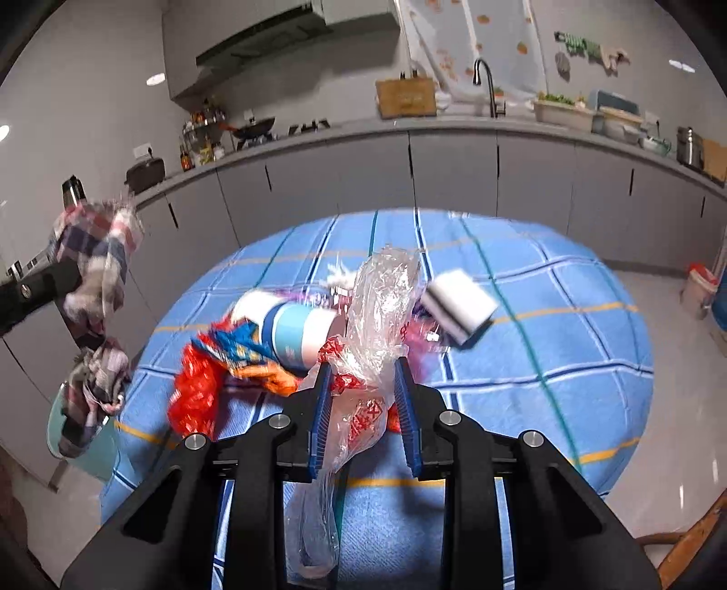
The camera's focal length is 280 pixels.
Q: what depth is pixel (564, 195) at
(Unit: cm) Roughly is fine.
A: It's about 107 centimeters away.
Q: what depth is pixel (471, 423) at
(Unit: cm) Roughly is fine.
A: It's about 7 centimeters away.
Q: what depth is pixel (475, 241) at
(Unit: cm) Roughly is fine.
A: It's about 37 centimeters away.
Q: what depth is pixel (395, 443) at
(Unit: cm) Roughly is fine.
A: It's about 17 centimeters away.
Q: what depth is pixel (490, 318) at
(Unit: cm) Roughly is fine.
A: It's about 26 centimeters away.
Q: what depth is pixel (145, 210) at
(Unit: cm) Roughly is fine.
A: It's about 109 centimeters away.
